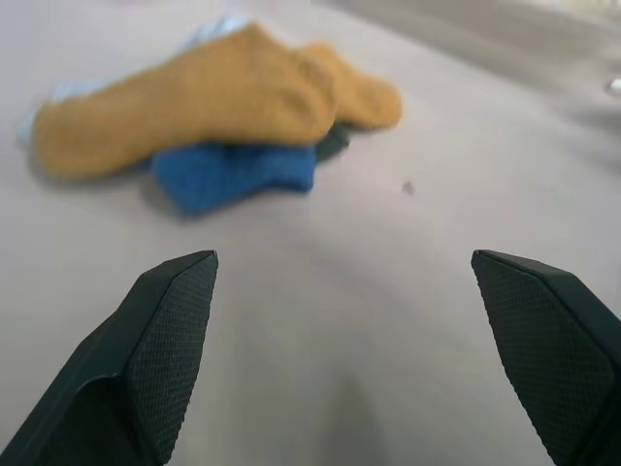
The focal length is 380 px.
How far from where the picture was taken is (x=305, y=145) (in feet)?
0.687

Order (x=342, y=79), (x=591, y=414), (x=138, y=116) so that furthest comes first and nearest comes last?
(x=342, y=79)
(x=138, y=116)
(x=591, y=414)

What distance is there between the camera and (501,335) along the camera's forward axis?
0.290ft

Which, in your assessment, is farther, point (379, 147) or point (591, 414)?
point (379, 147)

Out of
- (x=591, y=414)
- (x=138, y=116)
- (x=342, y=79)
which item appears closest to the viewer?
(x=591, y=414)

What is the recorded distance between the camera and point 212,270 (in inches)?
3.91

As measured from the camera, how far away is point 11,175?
187mm

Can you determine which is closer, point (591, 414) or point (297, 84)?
point (591, 414)

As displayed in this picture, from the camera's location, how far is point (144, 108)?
19.1cm

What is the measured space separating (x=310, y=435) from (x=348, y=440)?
0.037 feet

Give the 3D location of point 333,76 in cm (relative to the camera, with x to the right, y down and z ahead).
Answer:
(1.4, -10.0, 23.5)

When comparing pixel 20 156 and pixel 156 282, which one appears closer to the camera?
pixel 156 282

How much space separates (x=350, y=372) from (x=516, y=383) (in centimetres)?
5.4

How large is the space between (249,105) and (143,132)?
55 millimetres

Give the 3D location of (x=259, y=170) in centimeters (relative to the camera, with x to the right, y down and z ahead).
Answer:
(-2.6, -3.4, 19.4)

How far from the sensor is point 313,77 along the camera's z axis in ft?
0.723

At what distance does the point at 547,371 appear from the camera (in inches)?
2.77

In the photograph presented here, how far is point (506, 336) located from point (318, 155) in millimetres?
154

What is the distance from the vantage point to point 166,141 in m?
0.191

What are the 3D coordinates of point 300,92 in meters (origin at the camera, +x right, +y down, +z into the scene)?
(-0.005, -0.078, 0.206)

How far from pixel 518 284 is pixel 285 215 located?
4.66 inches

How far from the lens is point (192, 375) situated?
0.080 m
